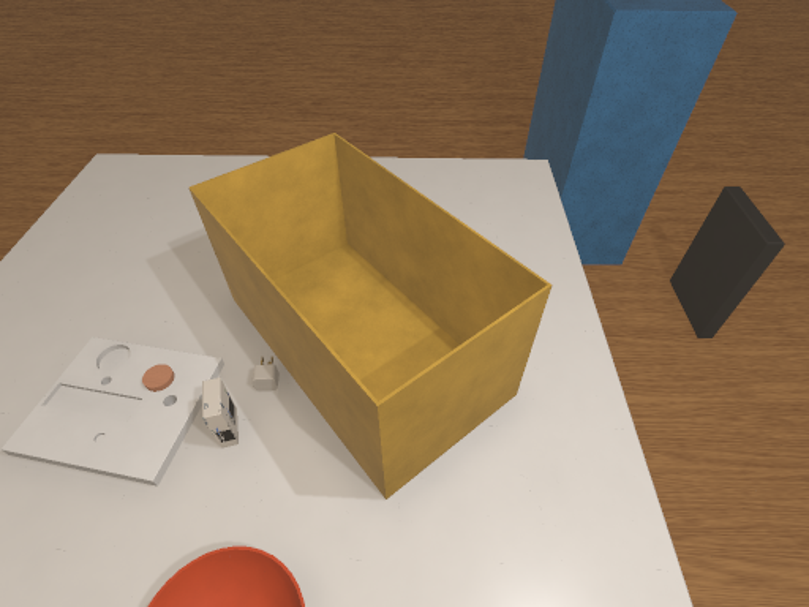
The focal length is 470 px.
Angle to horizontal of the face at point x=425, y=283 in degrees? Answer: 90°
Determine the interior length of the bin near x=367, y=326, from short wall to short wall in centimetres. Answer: 37.9 cm
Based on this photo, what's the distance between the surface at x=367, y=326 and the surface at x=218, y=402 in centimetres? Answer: 23.4 cm
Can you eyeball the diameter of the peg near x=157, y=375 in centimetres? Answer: 3.6 cm
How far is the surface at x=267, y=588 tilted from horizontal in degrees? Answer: 39°
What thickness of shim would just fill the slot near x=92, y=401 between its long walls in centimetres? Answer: 3.3 cm
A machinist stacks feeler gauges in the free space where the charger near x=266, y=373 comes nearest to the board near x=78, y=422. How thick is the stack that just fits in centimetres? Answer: 5.4 cm
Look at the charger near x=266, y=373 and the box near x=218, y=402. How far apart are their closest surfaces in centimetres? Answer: 3.1 cm
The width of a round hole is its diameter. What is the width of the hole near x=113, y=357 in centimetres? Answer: 4.3 cm
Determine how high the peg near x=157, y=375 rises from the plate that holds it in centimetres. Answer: 0.9 cm
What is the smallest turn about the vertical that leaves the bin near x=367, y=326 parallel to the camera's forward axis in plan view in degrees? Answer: 38°
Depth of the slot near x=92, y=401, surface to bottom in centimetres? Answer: 0.6 cm
